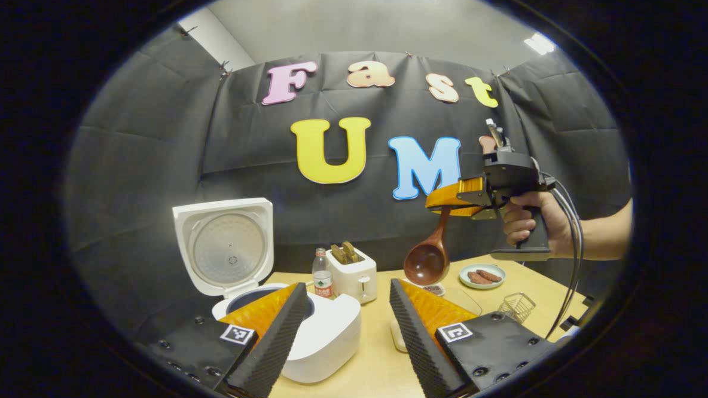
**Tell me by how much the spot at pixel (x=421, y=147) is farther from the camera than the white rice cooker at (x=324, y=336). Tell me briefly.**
Close to 23.5 inches.

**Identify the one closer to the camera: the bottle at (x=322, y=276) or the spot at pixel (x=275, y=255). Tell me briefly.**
The bottle at (x=322, y=276) is nearer the lens.

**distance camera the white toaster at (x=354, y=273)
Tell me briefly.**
Roughly 22.3 inches.

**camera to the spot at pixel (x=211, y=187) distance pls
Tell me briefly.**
Somewhere near 30.3 inches.

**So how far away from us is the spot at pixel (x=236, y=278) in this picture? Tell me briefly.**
Roughly 15.3 inches from the viewpoint.

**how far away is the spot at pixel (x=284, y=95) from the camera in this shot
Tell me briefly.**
It's about 31.4 inches away.

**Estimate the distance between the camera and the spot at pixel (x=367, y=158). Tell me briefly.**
It's roughly 32.8 inches from the lens.

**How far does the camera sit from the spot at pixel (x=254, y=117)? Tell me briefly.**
Close to 30.9 inches.

